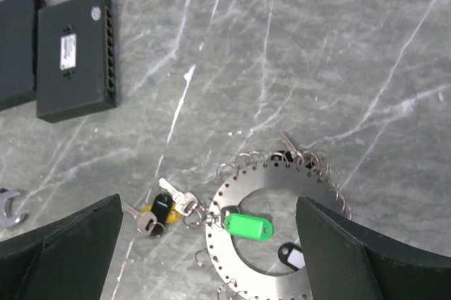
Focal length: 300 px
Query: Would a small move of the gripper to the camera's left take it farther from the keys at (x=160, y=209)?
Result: no
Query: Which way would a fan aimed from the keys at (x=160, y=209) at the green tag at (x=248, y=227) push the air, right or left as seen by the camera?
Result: right
